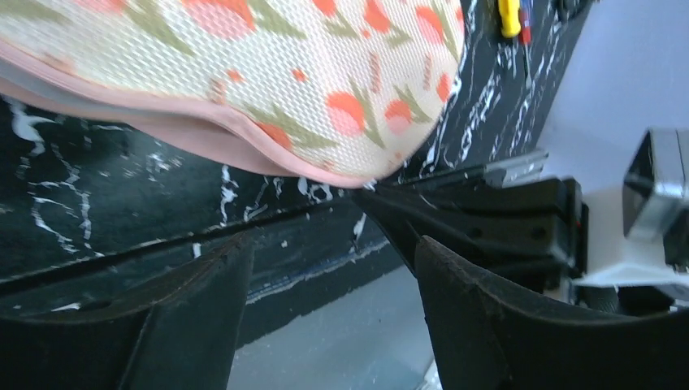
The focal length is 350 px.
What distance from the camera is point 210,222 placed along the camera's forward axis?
237mm

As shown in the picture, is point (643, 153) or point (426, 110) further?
point (426, 110)

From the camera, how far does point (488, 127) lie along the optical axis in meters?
0.47

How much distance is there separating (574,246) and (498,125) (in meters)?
0.35

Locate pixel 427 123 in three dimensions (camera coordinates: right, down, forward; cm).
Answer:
(6.4, -5.4, 25.2)

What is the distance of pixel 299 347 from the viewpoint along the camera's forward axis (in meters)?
0.38

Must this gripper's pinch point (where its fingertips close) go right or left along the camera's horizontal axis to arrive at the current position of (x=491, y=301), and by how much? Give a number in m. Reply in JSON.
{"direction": "right", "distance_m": 0.036}

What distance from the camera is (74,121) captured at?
0.535 ft

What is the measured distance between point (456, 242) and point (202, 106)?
6.11 inches

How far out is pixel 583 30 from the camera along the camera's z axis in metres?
0.56

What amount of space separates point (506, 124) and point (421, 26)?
0.34 m

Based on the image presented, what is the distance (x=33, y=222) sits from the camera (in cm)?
16.9

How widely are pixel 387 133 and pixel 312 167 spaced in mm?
64

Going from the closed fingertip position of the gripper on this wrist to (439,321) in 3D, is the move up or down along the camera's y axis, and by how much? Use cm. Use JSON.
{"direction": "down", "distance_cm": 2.3}

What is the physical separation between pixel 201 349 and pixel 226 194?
151 mm

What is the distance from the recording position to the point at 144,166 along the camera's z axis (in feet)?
0.63

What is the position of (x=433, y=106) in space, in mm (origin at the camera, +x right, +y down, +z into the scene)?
(69, -66, 252)

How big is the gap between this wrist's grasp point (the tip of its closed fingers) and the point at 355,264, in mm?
238

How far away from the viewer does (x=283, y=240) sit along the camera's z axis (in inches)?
11.58

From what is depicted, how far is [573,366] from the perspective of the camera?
0.05 m

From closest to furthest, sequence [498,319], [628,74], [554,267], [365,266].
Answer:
[498,319] < [554,267] < [365,266] < [628,74]

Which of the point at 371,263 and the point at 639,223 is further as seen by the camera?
the point at 371,263

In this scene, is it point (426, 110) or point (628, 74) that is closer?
point (426, 110)

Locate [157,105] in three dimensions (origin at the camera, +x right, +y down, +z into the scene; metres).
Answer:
(-0.068, -0.035, 0.131)

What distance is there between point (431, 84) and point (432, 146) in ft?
0.51

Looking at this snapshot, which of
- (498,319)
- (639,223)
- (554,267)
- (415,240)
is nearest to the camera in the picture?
(498,319)

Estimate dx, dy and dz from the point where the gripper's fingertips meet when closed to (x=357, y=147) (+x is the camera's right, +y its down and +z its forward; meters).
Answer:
(0.013, -0.047, 0.056)
